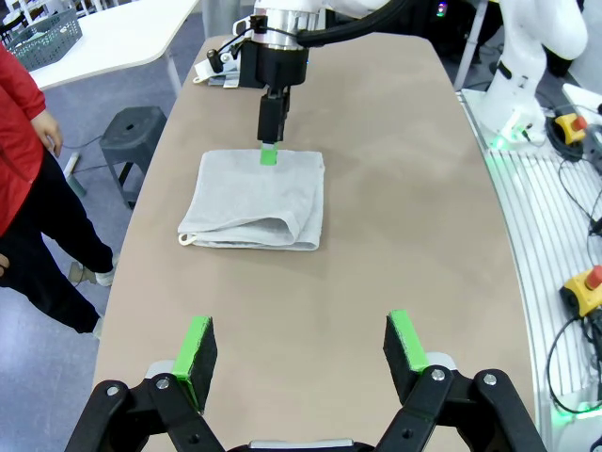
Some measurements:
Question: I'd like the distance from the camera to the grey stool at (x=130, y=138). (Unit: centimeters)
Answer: 124.7 cm.

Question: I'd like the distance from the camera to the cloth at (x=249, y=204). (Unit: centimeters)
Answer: 50.6 cm.

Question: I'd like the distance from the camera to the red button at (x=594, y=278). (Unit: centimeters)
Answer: 46.9 cm.

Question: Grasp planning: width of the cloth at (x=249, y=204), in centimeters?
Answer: 20.2 cm.

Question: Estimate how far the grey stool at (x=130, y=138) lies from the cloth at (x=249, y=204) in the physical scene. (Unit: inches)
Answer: 40.4 in.

